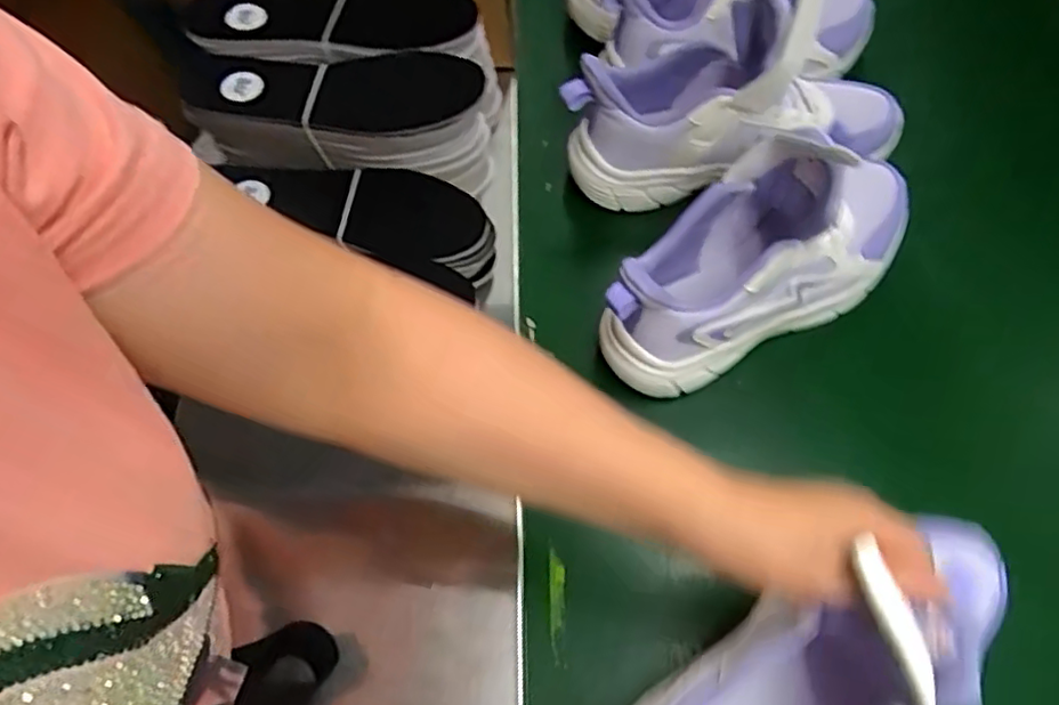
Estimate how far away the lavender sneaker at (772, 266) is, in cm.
48.2
